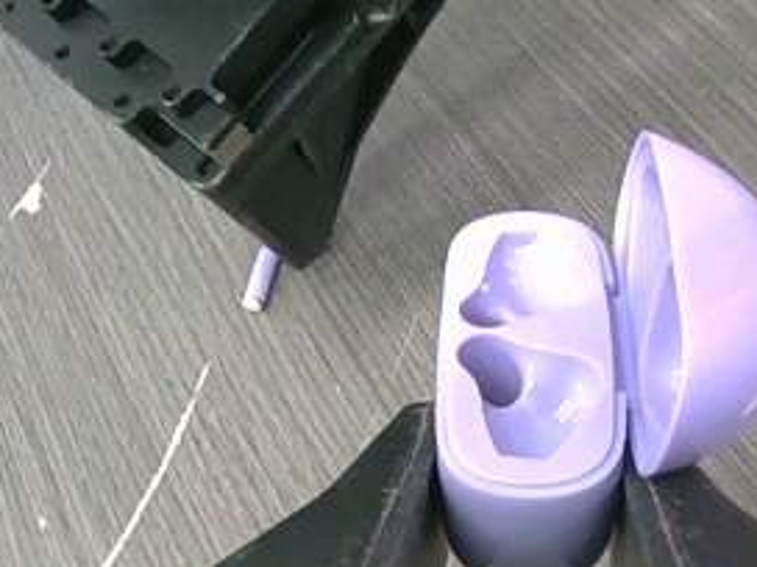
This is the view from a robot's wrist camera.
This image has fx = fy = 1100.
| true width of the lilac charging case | 4.4 centimeters |
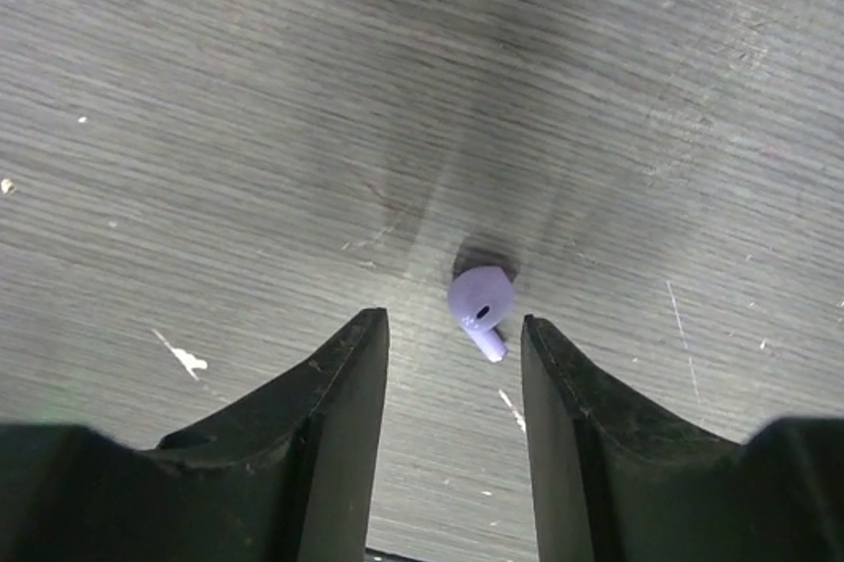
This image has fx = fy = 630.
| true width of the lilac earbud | 1.3 centimeters |
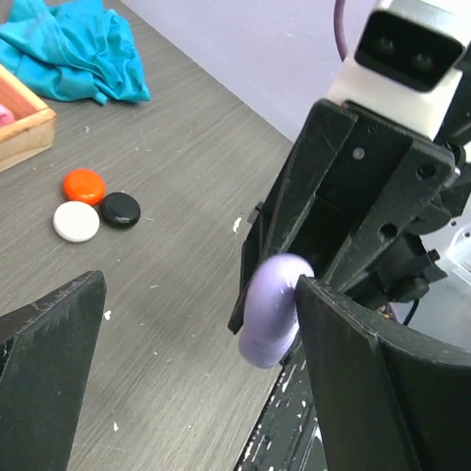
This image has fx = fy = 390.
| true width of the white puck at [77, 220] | 4.9 centimeters |
